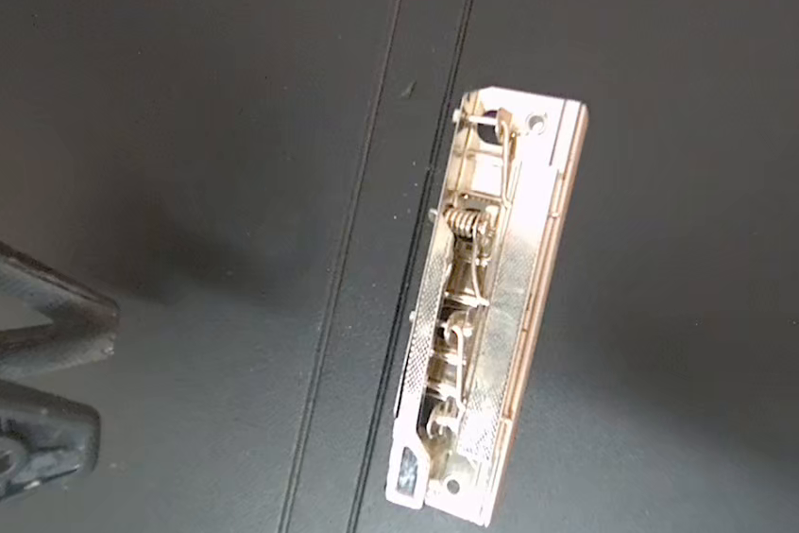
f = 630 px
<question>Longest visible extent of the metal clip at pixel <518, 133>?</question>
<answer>Looks like 10.1 cm.</answer>
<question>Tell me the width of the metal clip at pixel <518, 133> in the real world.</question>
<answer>It measures about 3.1 cm.</answer>
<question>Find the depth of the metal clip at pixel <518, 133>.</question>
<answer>Around 15.8 cm.</answer>
